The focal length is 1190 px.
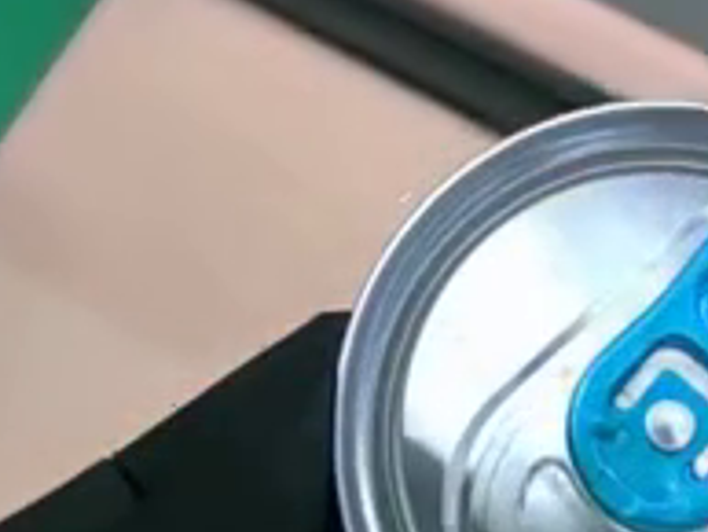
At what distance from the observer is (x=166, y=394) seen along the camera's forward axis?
0.25 metres

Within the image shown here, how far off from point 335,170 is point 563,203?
0.16 metres

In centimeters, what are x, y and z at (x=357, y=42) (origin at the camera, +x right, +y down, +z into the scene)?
(0.1, -4.9, 26.0)

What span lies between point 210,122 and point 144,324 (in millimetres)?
44

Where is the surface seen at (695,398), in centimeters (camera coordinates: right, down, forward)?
(2.5, 1.0, 8.5)

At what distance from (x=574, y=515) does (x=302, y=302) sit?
0.533 ft

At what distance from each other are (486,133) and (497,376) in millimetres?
161

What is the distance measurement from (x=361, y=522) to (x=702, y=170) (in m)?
0.04

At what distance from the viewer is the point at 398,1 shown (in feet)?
0.90

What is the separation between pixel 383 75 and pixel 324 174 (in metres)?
0.03

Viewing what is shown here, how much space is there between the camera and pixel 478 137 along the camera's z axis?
0.803 ft

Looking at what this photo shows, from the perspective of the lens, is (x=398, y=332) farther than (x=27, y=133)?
No

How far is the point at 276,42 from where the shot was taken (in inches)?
10.23

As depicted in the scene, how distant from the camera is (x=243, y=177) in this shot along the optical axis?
0.835 feet

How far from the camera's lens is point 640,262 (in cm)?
8.9

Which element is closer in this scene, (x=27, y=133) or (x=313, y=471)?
(x=313, y=471)

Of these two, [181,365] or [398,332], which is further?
[181,365]

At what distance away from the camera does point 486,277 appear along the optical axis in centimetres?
9.1

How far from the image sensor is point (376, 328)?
90 mm

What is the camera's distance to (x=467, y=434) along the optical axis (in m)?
0.09

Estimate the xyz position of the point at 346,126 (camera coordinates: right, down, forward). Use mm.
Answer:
(-1, -29, 252)
